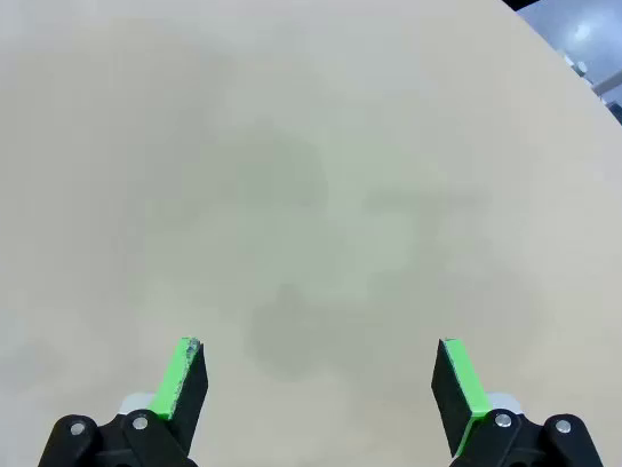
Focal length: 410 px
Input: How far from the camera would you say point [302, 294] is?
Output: I'd estimate 10 in.
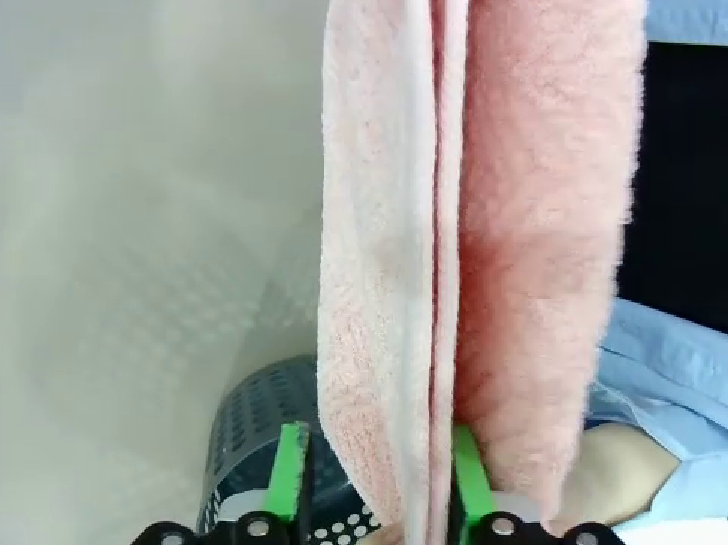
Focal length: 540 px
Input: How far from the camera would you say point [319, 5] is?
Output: I'd estimate 19 in.
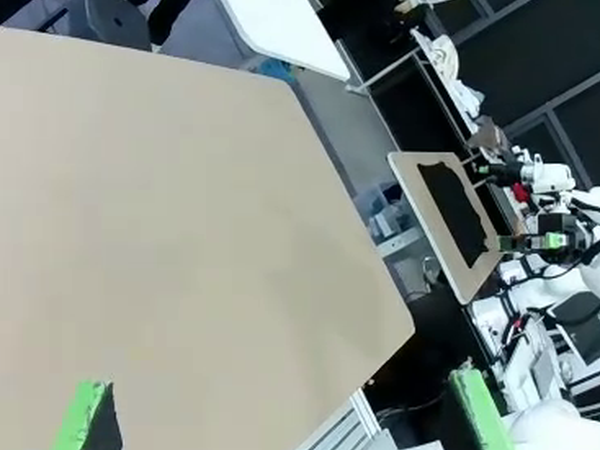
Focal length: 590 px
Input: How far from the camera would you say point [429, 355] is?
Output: I'd estimate 84 in.
